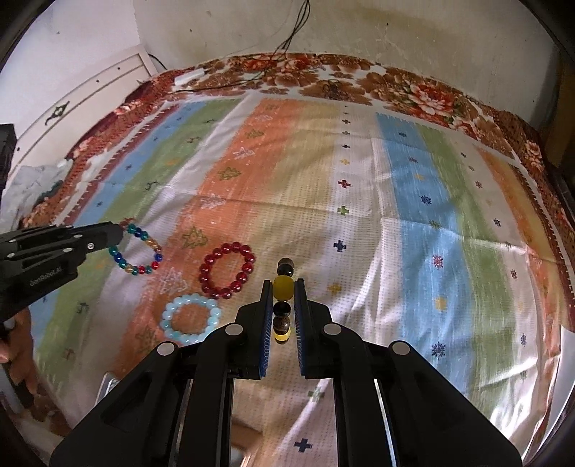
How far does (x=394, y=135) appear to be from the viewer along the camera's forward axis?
0.432m

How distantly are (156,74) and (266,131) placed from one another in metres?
0.949

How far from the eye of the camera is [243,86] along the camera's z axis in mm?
629

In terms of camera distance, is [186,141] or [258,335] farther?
[186,141]

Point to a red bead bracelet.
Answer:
(227, 269)

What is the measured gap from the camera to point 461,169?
1.226ft

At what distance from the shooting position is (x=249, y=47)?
701 mm

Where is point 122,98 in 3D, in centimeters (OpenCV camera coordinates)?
(-78.9, -65.6, 67.9)

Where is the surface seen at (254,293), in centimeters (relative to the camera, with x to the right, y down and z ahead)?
(-3.5, 6.4, 23.7)

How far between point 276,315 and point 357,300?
143 mm

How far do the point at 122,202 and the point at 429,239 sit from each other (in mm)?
516

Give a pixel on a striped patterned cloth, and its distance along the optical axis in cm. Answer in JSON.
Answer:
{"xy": [413, 216], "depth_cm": 28.8}

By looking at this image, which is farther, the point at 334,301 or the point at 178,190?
the point at 178,190

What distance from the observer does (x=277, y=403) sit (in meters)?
0.163

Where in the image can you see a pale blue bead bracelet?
(189, 318)

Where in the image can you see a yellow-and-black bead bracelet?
[283,287]

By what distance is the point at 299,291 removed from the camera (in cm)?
10.8

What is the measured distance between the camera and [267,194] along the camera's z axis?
1.061 feet

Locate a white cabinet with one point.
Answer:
(90, 97)

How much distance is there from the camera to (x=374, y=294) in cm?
23.0

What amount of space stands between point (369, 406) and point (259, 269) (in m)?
0.219

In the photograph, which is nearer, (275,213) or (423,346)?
(423,346)
